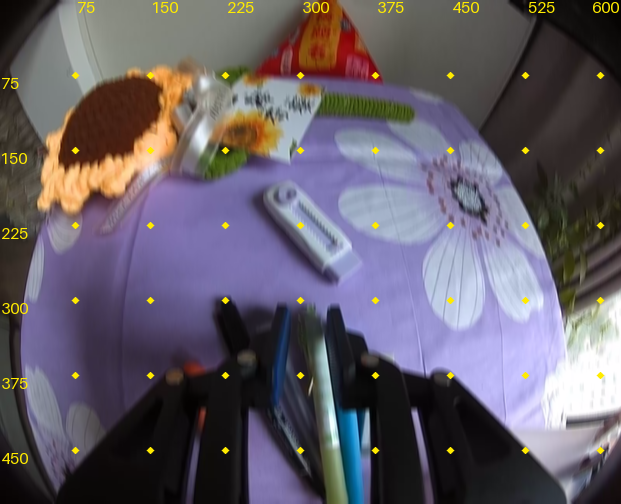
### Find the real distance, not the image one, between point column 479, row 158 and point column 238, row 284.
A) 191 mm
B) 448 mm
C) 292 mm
C) 292 mm

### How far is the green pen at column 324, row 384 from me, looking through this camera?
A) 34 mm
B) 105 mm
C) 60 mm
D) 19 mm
B) 105 mm

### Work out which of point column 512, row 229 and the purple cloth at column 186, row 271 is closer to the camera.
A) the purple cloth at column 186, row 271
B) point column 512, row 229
A) the purple cloth at column 186, row 271

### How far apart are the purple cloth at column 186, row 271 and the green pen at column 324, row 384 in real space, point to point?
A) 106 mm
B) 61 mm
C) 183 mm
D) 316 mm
A) 106 mm

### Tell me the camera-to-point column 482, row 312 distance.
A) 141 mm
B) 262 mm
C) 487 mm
A) 141 mm

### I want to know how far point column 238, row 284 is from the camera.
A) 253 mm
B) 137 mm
B) 137 mm

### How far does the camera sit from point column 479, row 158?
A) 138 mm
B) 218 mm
B) 218 mm

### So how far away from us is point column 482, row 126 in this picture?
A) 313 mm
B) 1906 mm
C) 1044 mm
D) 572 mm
D) 572 mm

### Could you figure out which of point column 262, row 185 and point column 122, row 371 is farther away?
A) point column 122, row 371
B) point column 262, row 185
B) point column 262, row 185

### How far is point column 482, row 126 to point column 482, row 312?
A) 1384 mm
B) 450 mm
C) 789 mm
C) 789 mm

